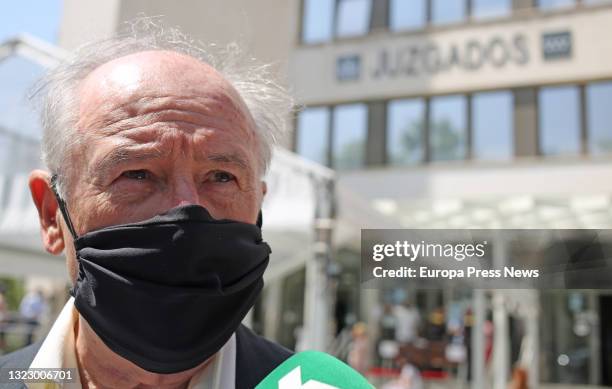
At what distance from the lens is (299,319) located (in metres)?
11.3

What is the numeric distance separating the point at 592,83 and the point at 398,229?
1057 centimetres

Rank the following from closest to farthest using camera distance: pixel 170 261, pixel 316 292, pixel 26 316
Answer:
pixel 170 261, pixel 316 292, pixel 26 316

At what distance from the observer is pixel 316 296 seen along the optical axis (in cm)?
384

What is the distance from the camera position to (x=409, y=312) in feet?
32.4

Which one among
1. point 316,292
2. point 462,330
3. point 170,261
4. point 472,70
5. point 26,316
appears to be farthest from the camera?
point 472,70

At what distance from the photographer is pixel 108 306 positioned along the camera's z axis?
2.78ft

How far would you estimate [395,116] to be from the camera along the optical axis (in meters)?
11.6

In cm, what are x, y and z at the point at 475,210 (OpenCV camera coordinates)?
(145, 14, 528)

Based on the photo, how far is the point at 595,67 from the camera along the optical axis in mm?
10172

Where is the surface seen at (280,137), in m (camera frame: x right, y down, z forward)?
(-0.05, -0.11, 1.22)

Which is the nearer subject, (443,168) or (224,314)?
(224,314)

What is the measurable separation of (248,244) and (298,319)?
415 inches

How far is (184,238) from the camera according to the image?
0.82m

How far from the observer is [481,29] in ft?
35.5

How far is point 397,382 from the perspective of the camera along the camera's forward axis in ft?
23.6

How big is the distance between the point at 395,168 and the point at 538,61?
9.96 feet

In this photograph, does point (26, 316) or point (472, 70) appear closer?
point (26, 316)

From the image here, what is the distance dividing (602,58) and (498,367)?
6.21 meters

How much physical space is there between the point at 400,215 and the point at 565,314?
5566 millimetres

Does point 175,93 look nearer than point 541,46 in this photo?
Yes

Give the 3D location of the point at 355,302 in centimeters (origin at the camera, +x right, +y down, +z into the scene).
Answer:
(91, 199, 1140)

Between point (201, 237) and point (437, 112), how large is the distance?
10.9m
